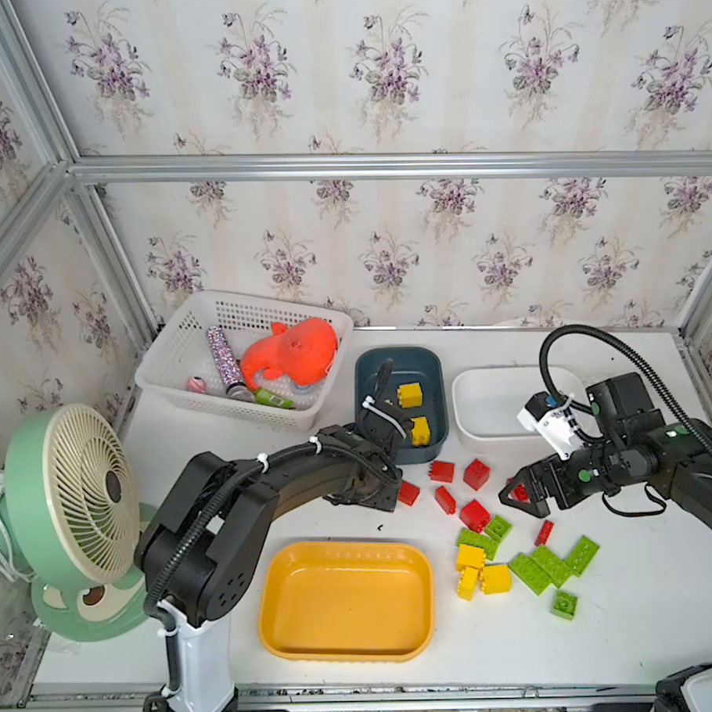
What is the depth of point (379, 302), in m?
1.240
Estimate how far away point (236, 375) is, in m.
1.088
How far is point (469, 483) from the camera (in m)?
0.999
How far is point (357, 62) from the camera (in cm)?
91.3
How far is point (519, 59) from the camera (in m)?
0.910
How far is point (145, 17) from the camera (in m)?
0.861
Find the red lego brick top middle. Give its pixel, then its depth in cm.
(476, 474), 97.7 cm
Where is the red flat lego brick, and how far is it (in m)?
(442, 497), 0.962 m
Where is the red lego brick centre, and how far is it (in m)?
(474, 516), 0.938 m
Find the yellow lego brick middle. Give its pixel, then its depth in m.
(410, 393), 1.096 m
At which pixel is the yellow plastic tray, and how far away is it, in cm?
(361, 599), 87.3 cm
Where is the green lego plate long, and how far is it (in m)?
(525, 567), 0.896 m
